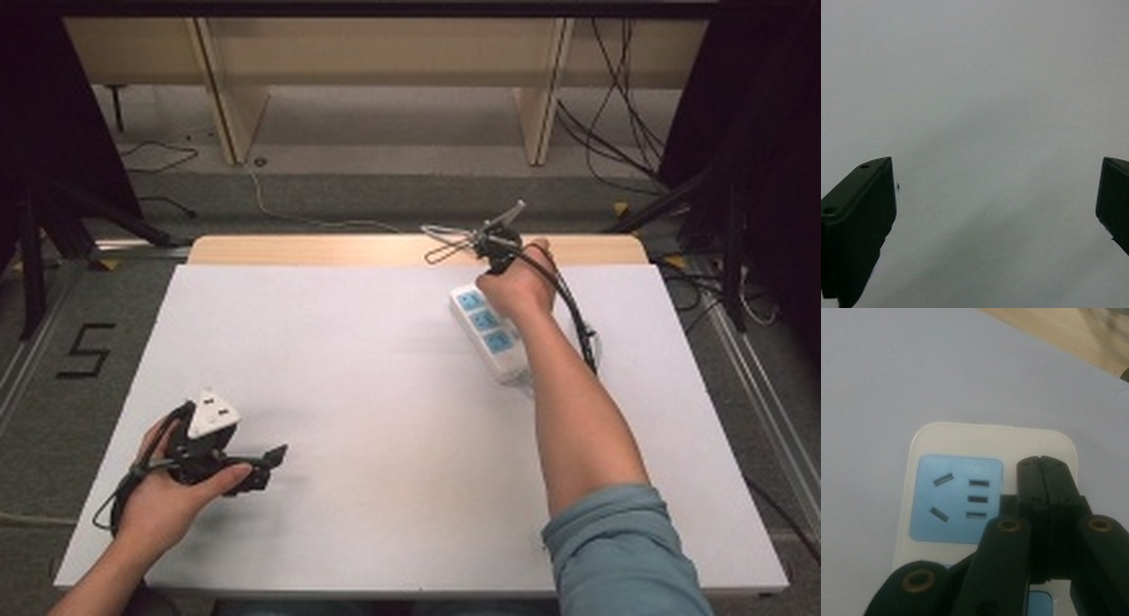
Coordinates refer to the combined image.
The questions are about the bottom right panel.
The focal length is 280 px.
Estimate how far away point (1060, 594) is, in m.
0.087
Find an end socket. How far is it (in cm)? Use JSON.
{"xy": [956, 498], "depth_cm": 11.1}
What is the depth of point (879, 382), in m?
0.152
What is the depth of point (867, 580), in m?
0.129
